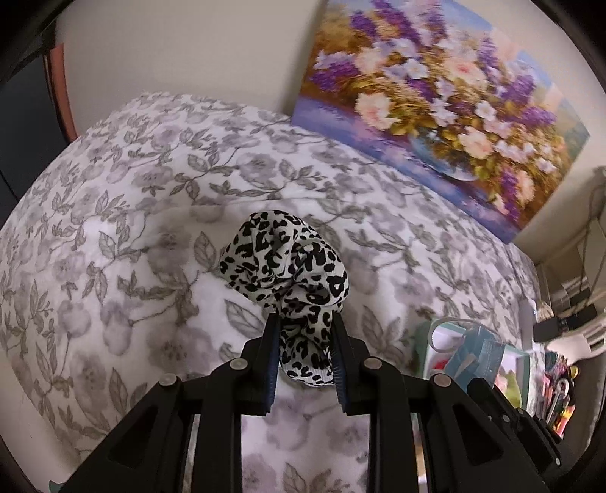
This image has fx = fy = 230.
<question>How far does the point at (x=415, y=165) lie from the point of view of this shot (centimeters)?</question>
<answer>That's 39.9 cm.</answer>
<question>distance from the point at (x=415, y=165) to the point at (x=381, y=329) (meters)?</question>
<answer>I'd say 0.336 m.</answer>
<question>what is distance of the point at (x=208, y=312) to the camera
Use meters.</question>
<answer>Maybe 0.225 m.</answer>
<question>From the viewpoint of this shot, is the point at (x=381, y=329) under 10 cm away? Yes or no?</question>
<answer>No</answer>
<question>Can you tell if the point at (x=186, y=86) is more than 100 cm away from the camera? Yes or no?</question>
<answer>No</answer>
